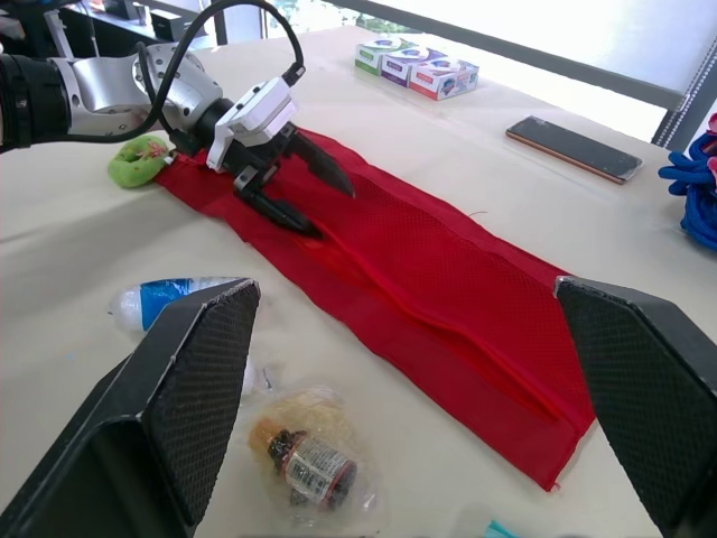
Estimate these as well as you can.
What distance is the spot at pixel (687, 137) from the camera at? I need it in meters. I'd say 0.660 meters.
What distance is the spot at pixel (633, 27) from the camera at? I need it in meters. I'd say 0.665 meters.
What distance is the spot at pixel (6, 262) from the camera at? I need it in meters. I'd say 0.346 meters.
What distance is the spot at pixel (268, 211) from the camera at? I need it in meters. I'd say 0.375 meters.
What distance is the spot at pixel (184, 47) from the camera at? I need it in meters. I'd say 0.302 meters.
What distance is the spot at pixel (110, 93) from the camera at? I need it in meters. I'd say 0.329 meters.
